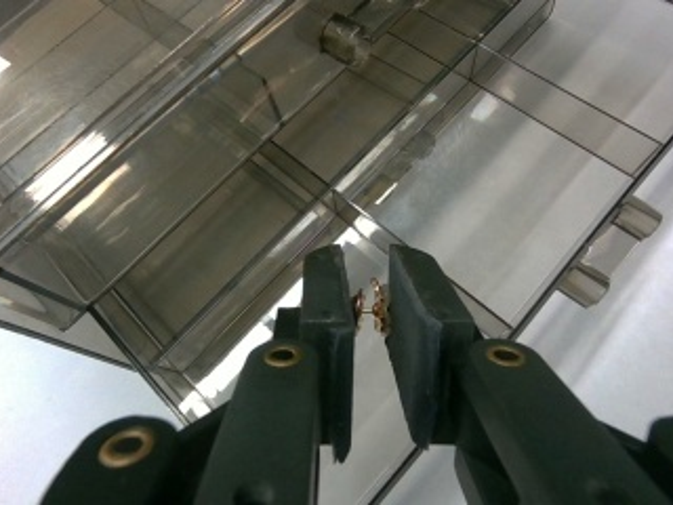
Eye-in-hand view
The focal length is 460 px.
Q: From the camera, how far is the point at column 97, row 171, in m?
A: 0.092 meters.
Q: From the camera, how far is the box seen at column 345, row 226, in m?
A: 0.194 meters.
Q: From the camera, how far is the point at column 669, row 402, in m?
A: 0.150 meters.
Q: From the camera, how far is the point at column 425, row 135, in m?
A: 0.208 meters.
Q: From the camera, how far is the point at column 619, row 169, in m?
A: 0.188 meters.
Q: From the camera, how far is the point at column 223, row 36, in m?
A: 0.099 meters.
